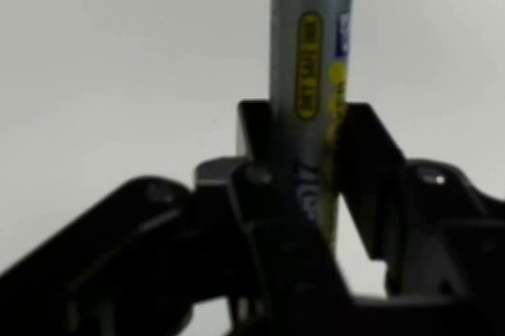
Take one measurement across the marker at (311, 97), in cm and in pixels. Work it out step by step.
Physical span ≈ 1.8 cm
Edges: (269, 96), (345, 99)
Span in pixels = √((345 - 269)² + (99 - 96)²) = 76 px
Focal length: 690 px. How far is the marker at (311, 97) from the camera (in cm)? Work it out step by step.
Depth = focal length · physical span / span in pixels = 690 · 1.8 / 76 = 16.3 cm
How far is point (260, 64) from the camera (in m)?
0.387
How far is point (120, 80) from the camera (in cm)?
38.0
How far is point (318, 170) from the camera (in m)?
0.161
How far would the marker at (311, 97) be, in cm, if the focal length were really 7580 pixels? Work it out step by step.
Depth = focal length · physical span / span in pixels = 7580 · 1.8 / 76 = 179.5 cm
